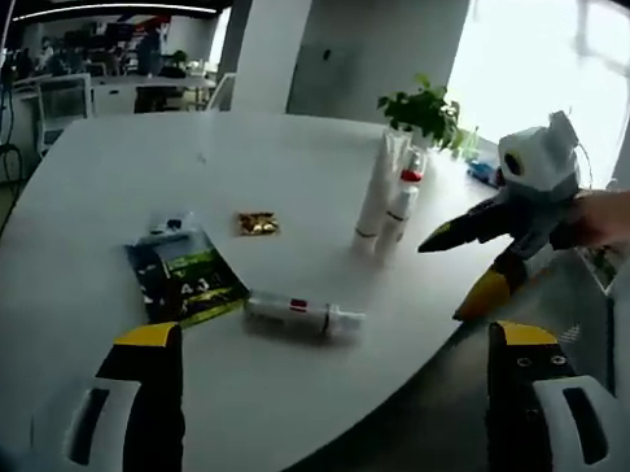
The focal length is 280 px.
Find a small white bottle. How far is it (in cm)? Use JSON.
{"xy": [401, 208], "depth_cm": 35.7}
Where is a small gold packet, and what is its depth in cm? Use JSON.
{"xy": [254, 224], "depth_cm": 41.0}
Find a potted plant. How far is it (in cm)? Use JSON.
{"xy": [424, 112], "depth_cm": 106.1}
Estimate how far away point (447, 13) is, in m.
2.19
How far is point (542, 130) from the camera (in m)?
0.19
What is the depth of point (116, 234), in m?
0.29
